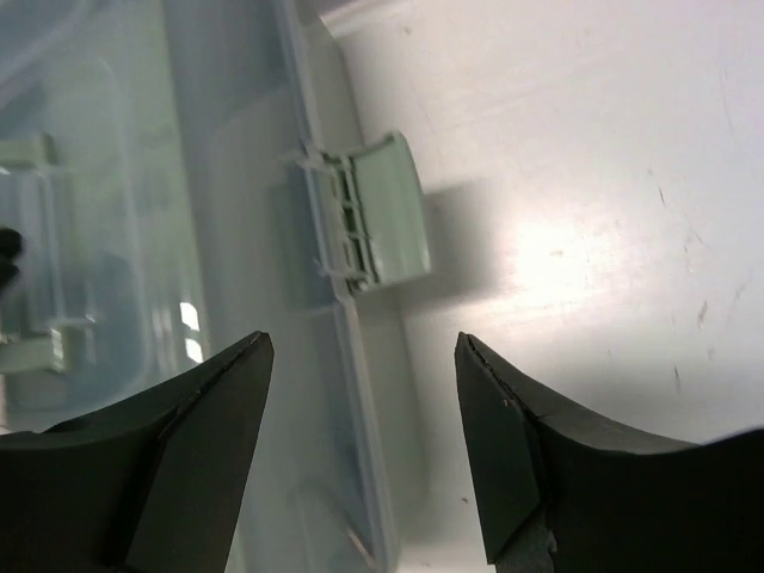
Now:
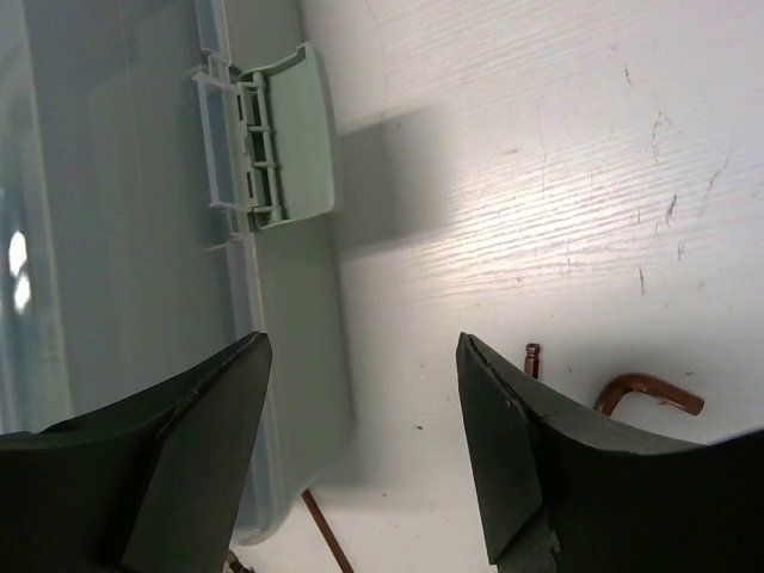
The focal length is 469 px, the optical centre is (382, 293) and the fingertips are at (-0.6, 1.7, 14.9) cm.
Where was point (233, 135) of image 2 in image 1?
[330, 211]
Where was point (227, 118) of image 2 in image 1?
[324, 197]
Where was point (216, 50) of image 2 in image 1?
[312, 141]
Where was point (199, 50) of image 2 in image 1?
[299, 142]
